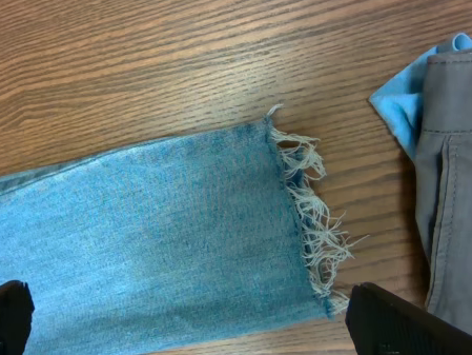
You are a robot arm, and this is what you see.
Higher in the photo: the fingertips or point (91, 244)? In the photo, point (91, 244) appears higher than the fingertips.
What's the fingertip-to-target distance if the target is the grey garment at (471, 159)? It measures 16.0 cm.
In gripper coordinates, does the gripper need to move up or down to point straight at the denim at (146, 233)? The gripper should go down.
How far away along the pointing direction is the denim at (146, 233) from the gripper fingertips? I'd say 13.2 cm.
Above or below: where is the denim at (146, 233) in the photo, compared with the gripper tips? In the photo, the denim at (146, 233) is above the gripper tips.
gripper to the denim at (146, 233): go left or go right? Left, as far as I can tell.
